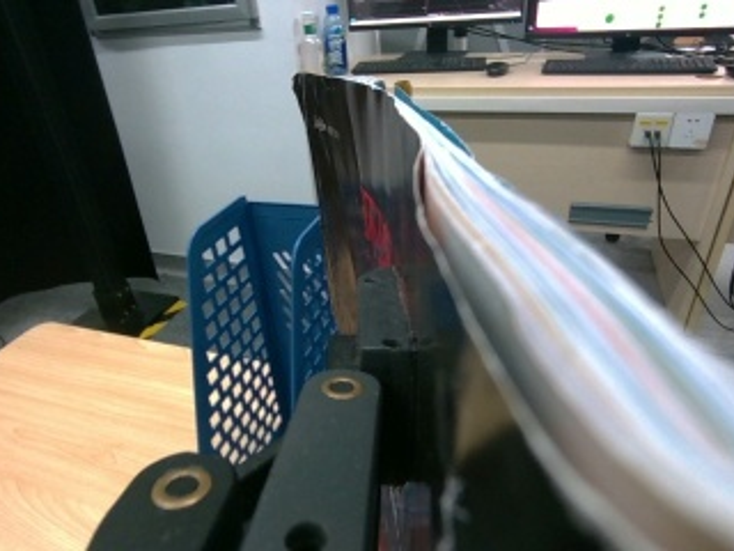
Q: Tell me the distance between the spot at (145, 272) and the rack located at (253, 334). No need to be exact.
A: I'd say 1.48 m.
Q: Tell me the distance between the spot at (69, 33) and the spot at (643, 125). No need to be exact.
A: I'd say 1.54 m.
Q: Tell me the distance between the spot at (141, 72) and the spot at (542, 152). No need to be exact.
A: I'd say 1.31 m.
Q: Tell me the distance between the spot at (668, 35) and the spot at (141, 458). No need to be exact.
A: I'd say 1.71 m.
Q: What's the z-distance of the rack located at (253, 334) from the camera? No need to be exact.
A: Looks like 0.46 m.
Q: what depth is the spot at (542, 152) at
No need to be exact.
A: Close to 1.40 m.
